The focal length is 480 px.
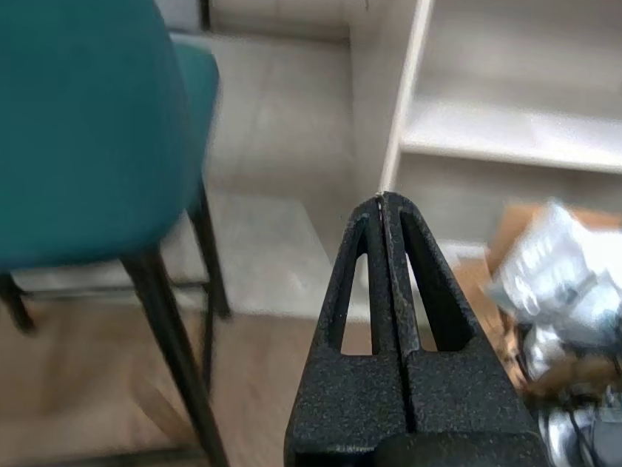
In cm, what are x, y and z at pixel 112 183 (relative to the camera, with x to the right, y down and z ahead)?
(-14.8, -3.7, 36.8)

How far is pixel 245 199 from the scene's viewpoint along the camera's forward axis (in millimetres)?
1383

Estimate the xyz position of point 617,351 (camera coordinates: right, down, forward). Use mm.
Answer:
(417, 160, 619)

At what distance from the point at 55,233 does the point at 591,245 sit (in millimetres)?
606

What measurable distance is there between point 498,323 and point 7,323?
0.965 m

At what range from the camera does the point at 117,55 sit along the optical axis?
0.301m

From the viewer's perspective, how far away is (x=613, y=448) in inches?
21.45

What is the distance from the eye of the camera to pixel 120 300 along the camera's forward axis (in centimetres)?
107.5

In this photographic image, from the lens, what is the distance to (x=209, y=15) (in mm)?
2382

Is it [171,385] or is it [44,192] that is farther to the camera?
[171,385]

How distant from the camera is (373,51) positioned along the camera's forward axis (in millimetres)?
1136

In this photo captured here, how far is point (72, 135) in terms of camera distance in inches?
12.75

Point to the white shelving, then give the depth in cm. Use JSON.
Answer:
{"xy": [535, 129], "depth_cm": 86.2}

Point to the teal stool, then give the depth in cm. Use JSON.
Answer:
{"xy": [17, 108], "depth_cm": 29.5}

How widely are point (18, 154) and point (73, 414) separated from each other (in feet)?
2.341

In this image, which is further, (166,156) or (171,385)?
(171,385)

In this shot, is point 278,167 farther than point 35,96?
Yes

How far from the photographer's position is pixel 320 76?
2.039 metres

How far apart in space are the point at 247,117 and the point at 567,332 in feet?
4.367
